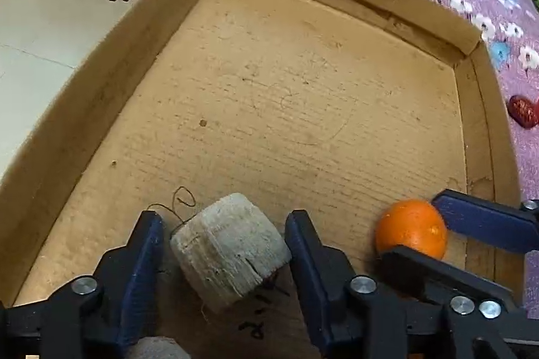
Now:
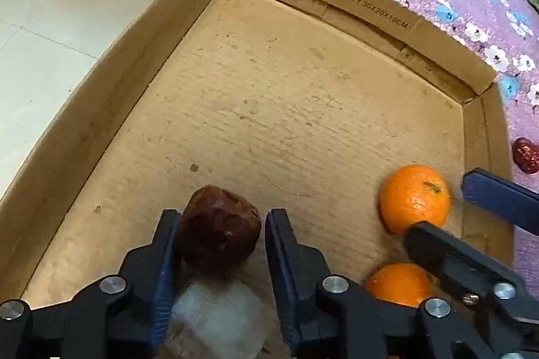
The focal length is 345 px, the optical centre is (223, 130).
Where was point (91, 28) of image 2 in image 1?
hidden
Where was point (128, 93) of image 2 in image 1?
[138, 60]
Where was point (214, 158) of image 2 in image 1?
[220, 114]
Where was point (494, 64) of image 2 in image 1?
[482, 31]
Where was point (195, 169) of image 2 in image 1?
[204, 124]
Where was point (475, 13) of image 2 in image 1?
out of view
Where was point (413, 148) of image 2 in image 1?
[408, 103]
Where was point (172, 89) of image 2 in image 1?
[178, 59]
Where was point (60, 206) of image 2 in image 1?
[77, 160]
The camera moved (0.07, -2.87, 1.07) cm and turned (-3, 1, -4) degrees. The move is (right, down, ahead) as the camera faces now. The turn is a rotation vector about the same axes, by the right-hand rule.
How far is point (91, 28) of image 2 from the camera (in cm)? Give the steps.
Same point in image 1: hidden, so can't triangulate
Estimated depth ≈ 119.6 cm
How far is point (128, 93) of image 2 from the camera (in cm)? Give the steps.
Same point in image 1: (138, 60)
Lens distortion: small
With the camera's turn undone = (138, 60) rotated by (3, -1, 4) degrees = (136, 35)
Parallax in y = 35 − 93 = -58 px
Pixels from centre = 35 − 130 = -95 px
Depth = (focal length × move down − pixels from centre × move ahead) ÷ parallax = (345 × (-2.87) − (-95) × 1.07) ÷ (-58) = (-990.15 − (-101.65)) ÷ (-58) = -888.5 ÷ (-58) = 15.3 cm
